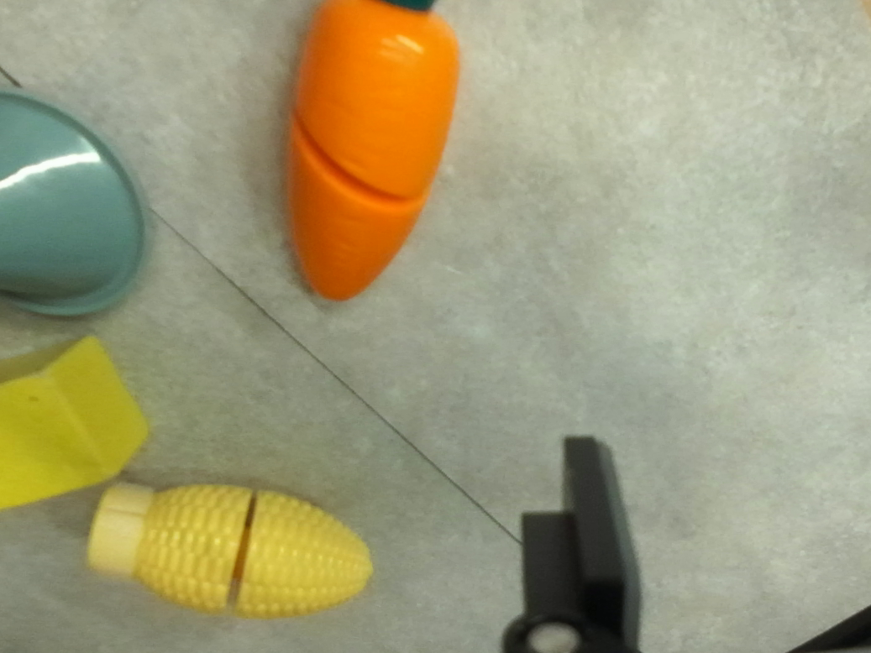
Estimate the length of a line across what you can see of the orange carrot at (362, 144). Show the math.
Actual span ~ 3.3 cm
Edges: (289, 136), (442, 153)
Apparent span = sqrt((442 - 289)**2 + (153 - 136)**2) = 154 px
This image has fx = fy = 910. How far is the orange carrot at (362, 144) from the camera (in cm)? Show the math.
Depth = focal length * actual span / apparent span = 910 * 3.3 / 154 = 19.5 cm
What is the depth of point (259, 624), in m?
0.31
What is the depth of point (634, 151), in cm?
23.1
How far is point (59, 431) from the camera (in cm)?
21.9
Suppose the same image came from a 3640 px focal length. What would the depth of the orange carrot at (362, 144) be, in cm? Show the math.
Depth = focal length * actual span / apparent span = 3640 * 3.3 / 154 = 78.0 cm
